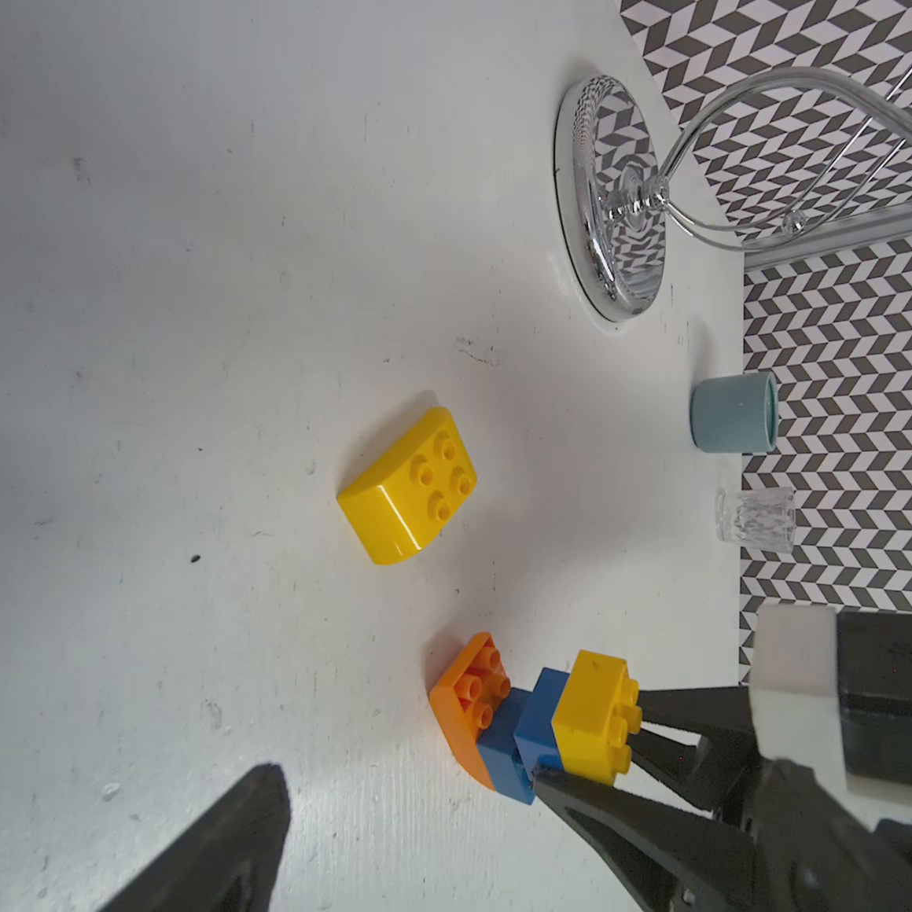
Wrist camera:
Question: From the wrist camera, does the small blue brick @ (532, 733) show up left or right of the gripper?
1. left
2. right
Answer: 2. right

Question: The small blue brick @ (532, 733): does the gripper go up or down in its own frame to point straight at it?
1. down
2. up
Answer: 1. down

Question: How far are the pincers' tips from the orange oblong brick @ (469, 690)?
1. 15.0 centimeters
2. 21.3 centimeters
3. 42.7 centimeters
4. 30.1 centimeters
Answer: 1. 15.0 centimeters

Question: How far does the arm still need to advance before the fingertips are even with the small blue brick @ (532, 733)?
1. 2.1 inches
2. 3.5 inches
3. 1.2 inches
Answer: 2. 3.5 inches

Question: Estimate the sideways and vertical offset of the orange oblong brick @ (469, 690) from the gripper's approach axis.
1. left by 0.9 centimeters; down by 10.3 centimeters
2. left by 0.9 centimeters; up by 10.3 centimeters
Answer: 1. left by 0.9 centimeters; down by 10.3 centimeters

